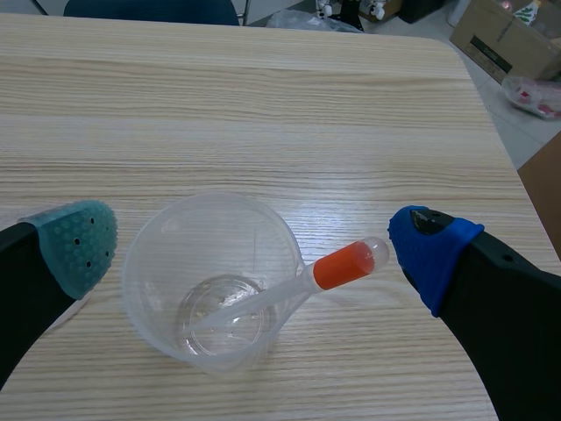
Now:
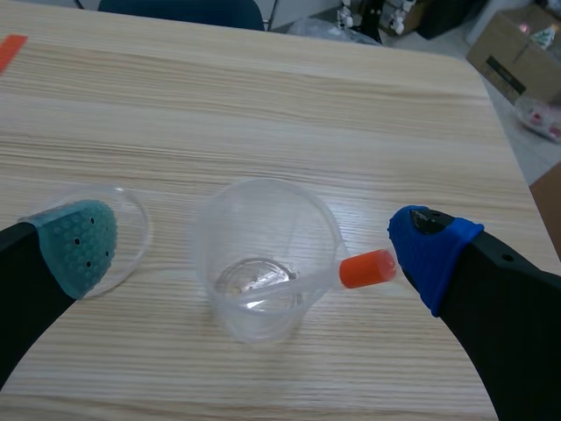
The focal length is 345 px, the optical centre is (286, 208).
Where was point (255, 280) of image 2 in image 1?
[223, 300]
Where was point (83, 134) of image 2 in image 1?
[29, 151]
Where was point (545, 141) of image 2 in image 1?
[535, 119]
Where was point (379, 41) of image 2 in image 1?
[361, 28]
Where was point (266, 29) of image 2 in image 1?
[241, 24]
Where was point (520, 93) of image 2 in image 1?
[506, 72]
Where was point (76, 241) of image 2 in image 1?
on the gripper
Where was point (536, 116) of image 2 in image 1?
[524, 94]
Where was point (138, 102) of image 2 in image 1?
[91, 111]
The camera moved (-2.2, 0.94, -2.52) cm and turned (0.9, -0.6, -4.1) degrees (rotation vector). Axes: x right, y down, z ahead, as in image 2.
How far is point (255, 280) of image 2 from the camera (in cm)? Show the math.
Match in image 1: (223, 300)
Lens distortion: small
Without the rotation = (223, 300) rotated by (-0.9, 0.6, 4.1) degrees = (220, 301)
Disparity in x = 220 - 255 = -35 px
Pixels from centre = 220 - 286 = -66 px
Depth = (focal length · move right - pixels from centre · move ahead) / disparity = (345 · (-2.2) - (-66) · (-2.52)) / (-35) = (-759 - 166.32) / (-35) = -925.32 / (-35) = 26.4 cm
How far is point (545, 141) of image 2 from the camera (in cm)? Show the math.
Match in image 1: (535, 119)
Lens distortion: too large to triangulate
Estimated depth ≈ 170.9 cm
